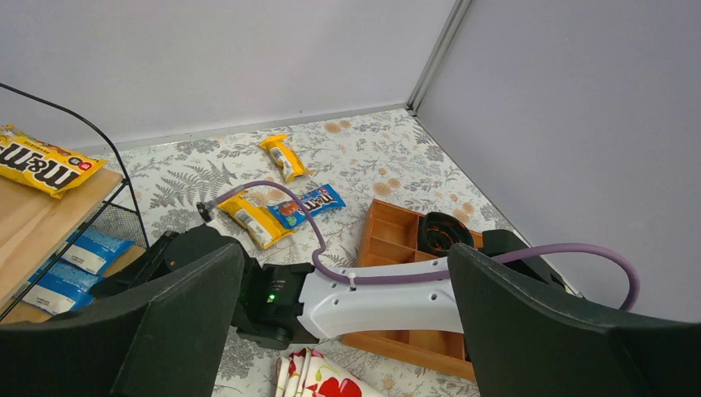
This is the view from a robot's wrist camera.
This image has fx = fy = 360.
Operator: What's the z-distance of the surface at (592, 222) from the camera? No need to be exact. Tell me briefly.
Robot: It's roughly 725mm from the lens.
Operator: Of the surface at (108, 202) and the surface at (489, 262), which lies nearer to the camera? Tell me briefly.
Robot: It's the surface at (489, 262).
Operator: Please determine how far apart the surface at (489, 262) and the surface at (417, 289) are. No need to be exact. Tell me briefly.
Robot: Best guess: 200mm.
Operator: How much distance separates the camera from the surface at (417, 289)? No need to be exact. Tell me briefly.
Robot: Close to 307mm.
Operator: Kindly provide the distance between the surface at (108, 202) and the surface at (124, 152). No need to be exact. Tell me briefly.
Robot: Roughly 292mm in a straight line.
